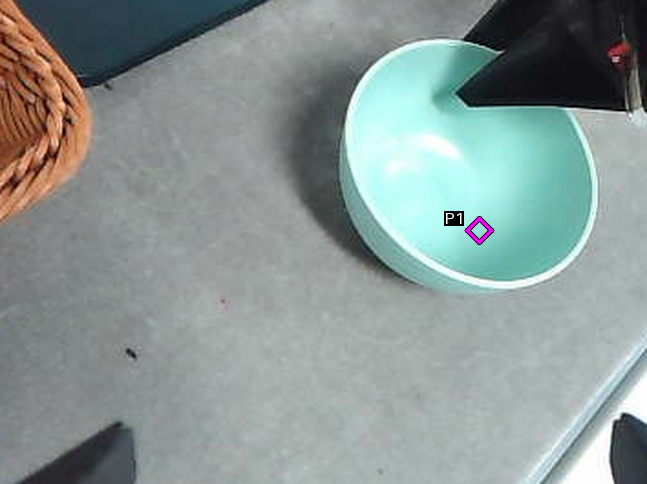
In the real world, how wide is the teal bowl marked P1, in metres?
About 0.117 m.
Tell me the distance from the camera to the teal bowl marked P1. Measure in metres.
About 0.400 m.
